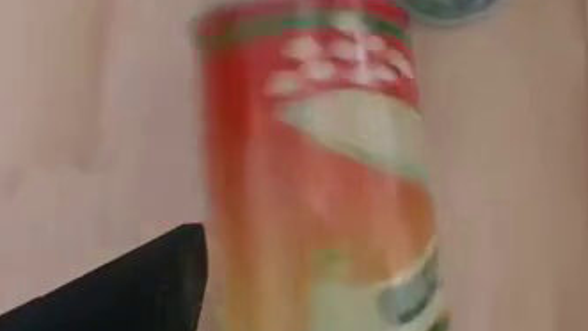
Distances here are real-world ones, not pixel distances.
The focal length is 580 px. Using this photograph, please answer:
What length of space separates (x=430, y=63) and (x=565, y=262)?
89 millimetres

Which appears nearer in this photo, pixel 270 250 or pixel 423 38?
pixel 270 250

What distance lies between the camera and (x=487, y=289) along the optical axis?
0.20m

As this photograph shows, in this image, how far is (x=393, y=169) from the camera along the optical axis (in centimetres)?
14.2

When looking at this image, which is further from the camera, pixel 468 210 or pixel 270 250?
pixel 468 210

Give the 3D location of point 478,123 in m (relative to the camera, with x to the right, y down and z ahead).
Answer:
(0.070, -0.016, 0.209)

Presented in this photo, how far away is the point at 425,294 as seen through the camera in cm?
13.9

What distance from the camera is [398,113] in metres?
0.15

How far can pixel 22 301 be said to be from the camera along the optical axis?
0.644ft

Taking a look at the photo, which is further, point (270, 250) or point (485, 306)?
point (485, 306)

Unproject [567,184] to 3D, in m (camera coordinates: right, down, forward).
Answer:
(0.103, 0.007, 0.206)

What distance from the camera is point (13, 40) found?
21.1 centimetres

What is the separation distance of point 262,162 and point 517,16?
0.445 feet

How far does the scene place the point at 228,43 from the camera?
0.15 metres

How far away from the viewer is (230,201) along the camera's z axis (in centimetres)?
14.5

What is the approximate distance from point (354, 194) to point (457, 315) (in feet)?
0.28

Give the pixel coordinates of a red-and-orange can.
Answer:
[320,185]

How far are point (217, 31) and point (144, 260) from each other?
7.9 cm
